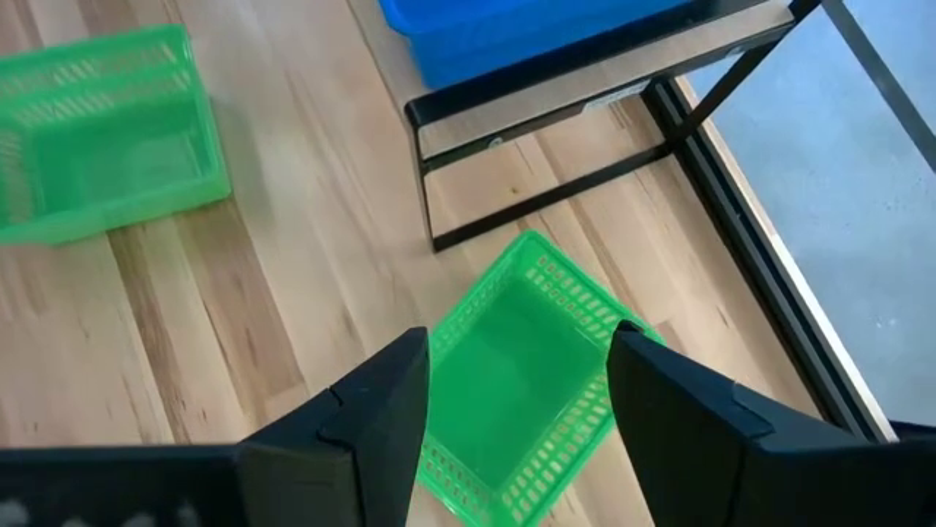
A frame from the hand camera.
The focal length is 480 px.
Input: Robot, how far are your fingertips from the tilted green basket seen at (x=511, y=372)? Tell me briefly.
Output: 228 mm in a straight line.
